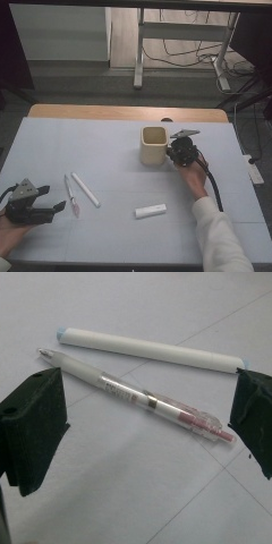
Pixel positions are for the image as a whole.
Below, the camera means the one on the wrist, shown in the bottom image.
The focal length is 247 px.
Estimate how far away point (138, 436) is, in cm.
15.5
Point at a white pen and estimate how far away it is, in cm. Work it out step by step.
Position in the image: (150, 349)
Opposite edges: (57, 334), (245, 367)
Size in the image = sqrt((245 - 57)**2 + (367 - 334)**2) = 191 px
Actual size ~ 14.5 cm
Distance from the camera = focal length * actual size / size in the image = 247 * 14.5 / 191 = 18.8 cm
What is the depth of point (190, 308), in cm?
23.0
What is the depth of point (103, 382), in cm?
16.7
